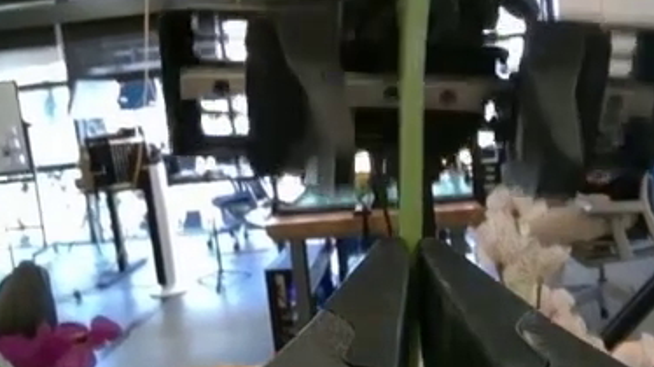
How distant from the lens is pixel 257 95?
0.202 metres

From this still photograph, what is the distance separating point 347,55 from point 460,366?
0.130m

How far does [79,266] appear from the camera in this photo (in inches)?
175.72

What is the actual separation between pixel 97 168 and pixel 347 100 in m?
4.101

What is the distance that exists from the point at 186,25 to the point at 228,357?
281.9cm

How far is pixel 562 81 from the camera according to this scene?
185mm

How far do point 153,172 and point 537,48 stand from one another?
12.995 ft

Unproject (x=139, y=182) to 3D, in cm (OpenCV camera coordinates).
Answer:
(-128.1, -0.9, 396.1)

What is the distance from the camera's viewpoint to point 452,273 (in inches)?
3.47

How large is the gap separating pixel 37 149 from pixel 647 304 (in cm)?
445.7

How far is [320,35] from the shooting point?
0.613ft

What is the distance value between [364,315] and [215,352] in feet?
9.904

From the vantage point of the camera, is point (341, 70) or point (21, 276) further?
point (21, 276)

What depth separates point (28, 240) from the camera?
173.32 inches

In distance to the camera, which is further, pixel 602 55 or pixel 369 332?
pixel 602 55

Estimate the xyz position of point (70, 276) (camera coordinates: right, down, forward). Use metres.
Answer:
(-1.920, 0.701, 4.386)

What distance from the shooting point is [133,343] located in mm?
3166

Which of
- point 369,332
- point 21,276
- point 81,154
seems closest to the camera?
point 369,332

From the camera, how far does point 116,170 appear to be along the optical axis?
3.962 meters

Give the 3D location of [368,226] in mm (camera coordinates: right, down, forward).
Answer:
(146, 148, 1979)

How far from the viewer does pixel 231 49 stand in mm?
199

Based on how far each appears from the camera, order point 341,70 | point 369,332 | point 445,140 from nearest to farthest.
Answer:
point 369,332 < point 341,70 < point 445,140

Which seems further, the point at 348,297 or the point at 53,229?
the point at 53,229
